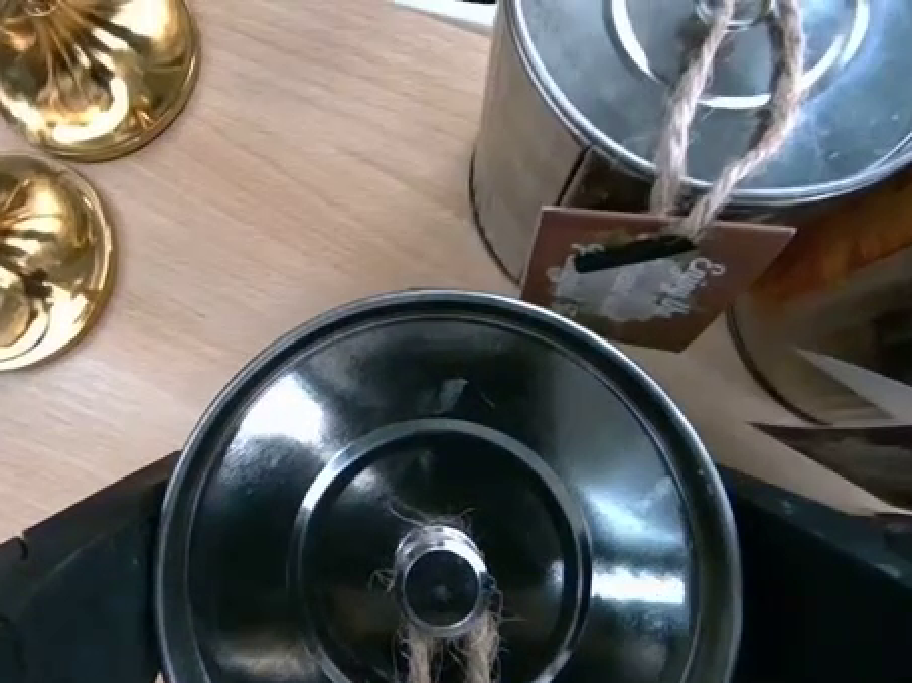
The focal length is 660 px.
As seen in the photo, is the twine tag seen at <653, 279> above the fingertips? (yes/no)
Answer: yes
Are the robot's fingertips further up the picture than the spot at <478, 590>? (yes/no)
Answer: yes
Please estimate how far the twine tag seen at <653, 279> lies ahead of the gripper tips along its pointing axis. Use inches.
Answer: 0.6 in
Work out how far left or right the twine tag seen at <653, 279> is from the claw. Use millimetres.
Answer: 37 mm to the right
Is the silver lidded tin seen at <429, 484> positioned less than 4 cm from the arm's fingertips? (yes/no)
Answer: yes
